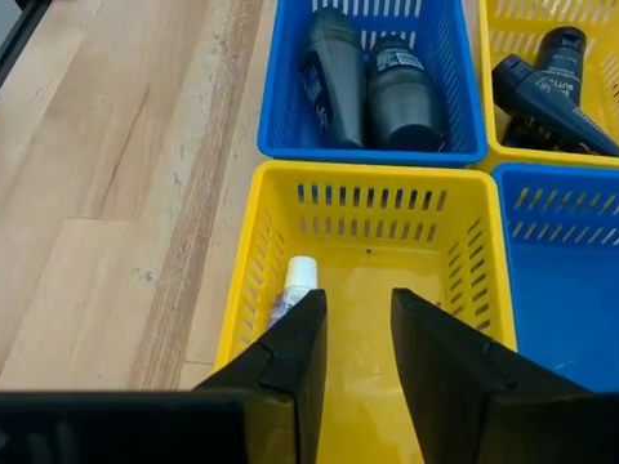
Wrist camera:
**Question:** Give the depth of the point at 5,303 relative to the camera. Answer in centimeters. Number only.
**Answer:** 23.2

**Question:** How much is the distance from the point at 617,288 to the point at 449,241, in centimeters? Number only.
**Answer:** 9.6

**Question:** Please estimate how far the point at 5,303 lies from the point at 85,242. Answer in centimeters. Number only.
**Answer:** 5.2

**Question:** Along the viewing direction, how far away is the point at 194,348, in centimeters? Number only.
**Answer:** 21.7

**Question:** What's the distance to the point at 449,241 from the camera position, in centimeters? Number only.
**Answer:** 22.3

